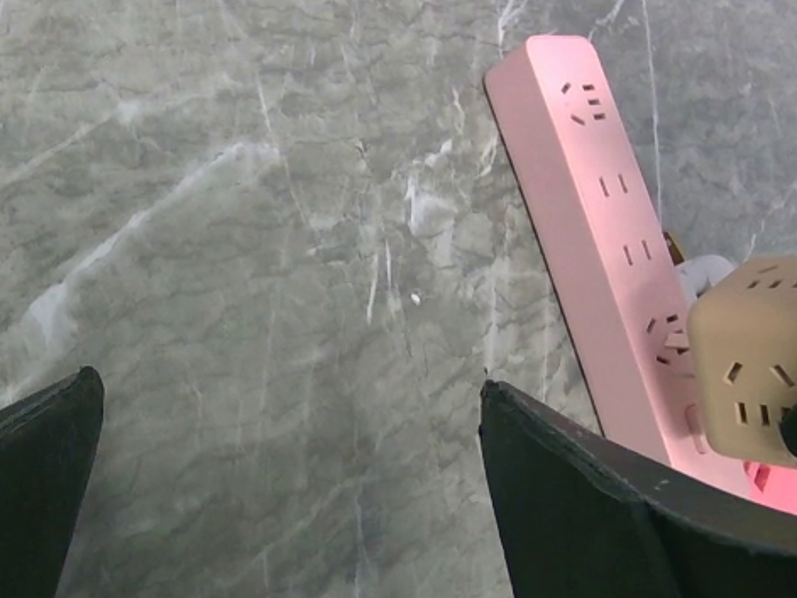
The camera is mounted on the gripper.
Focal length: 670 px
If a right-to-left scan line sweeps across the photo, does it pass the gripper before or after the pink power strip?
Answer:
After.
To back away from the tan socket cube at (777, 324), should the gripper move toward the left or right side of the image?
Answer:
Left.
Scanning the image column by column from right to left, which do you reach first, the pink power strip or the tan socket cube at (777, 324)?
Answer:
The tan socket cube.
